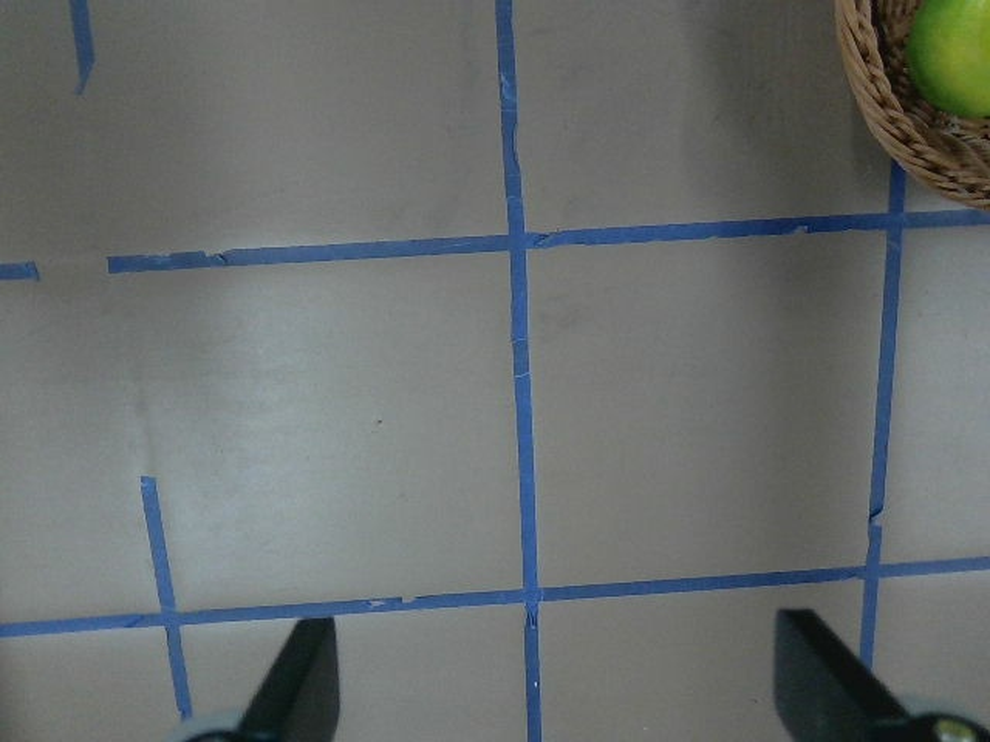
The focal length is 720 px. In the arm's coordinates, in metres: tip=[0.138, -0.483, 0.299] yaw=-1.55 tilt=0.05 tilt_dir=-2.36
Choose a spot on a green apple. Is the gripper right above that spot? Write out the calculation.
Green apple: pixel (950, 31)
Going straight down, the gripper lands at: (502, 393)
Error right in the image ≈ 0.226 m
Error up in the image ≈ 0.191 m
Image right, in the arm's axes = (cos(yaw), sin(yaw)) = (cos(-1.55), sin(-1.55)) = (0.021, -1.000)
Image up, in the arm's axes = (-sin(yaw), cos(yaw)) = (1.000, 0.021)
Move = error right × image right + error up × image up = 0.226 × (0.021, -1.000) + 0.191 × (1.000, 0.021) = (0.196, -0.222) m
Goal = tip + move = (0.138, -0.483) + (0.196, -0.222) = (0.334, -0.705) m
Length of the move = √(0.196² + (-0.222)²) = 0.296 m
Lined up (within 0.02 m)? 0.296 ≥ 0.02, so no
